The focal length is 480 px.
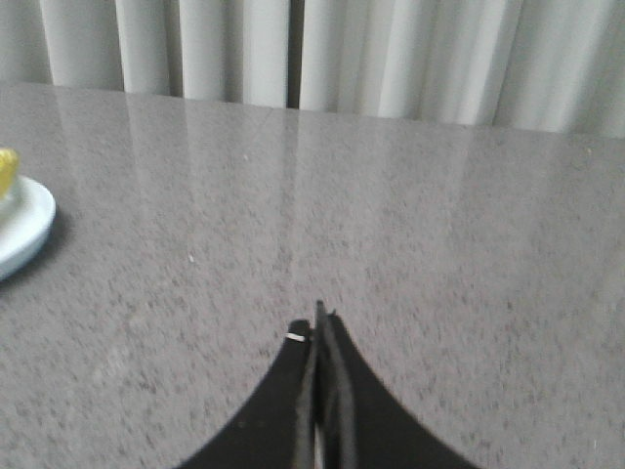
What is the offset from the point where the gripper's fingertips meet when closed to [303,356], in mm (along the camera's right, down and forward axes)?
(-4, -6, -24)

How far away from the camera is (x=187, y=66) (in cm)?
70.2

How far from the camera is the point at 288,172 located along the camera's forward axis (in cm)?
49.4

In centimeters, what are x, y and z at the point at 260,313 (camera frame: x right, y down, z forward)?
(-3.1, 5.6, 30.1)

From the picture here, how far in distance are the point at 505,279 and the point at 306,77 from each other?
17.71 inches

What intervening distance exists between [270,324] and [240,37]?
1.695 feet

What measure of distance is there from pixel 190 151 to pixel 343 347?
1.512ft

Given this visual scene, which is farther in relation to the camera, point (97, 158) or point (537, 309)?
point (97, 158)

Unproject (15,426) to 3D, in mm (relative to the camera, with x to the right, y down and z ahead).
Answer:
(-136, 94, 224)

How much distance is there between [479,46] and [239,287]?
1.656ft

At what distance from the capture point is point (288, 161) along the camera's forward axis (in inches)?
20.46

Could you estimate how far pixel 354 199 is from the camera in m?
0.45

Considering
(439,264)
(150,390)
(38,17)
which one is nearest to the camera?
(150,390)

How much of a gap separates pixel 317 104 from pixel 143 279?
0.46 metres

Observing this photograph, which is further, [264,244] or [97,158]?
[97,158]

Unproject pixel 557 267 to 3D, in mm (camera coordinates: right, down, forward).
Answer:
(188, 33, 369)

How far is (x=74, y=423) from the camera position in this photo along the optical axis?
227 millimetres

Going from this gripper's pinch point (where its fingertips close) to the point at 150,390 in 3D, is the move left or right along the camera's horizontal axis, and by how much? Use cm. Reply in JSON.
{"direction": "left", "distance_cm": 8.4}

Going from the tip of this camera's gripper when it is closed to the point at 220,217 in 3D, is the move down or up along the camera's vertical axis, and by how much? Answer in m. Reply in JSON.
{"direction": "up", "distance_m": 0.037}

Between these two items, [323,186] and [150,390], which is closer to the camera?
[150,390]

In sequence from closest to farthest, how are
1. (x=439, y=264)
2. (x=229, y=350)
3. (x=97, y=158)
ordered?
(x=229, y=350)
(x=439, y=264)
(x=97, y=158)

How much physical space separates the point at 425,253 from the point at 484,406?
0.468 feet

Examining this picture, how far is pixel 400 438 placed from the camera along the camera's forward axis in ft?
0.22

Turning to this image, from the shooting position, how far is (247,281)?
0.33 m

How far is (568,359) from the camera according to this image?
28.4cm

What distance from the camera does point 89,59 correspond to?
0.72m

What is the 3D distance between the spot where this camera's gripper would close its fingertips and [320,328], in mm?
13
